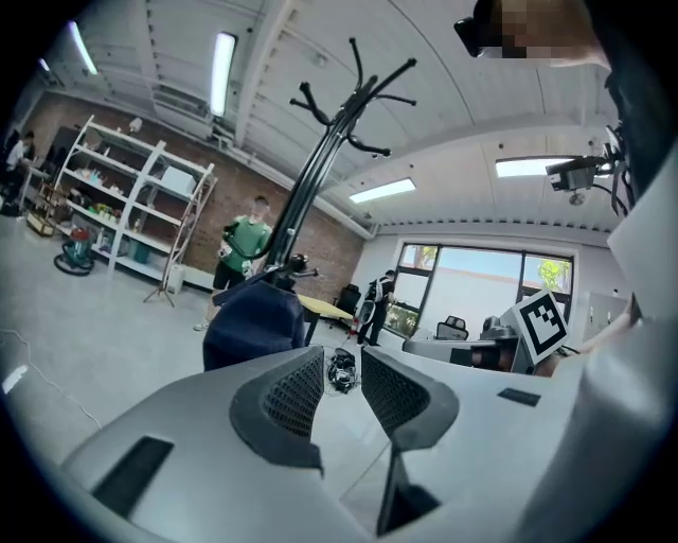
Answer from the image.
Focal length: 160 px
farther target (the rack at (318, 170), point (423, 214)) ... point (423, 214)
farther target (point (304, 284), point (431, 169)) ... point (304, 284)
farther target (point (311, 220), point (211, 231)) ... point (311, 220)
